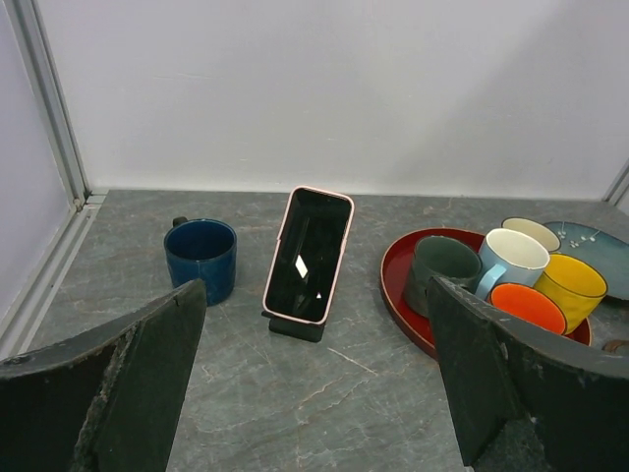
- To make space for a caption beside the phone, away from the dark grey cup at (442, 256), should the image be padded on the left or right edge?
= left
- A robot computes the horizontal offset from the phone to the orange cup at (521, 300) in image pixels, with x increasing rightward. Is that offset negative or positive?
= positive
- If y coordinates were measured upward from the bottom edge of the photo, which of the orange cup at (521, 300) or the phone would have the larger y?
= the phone
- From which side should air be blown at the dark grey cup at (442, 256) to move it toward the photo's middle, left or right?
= right
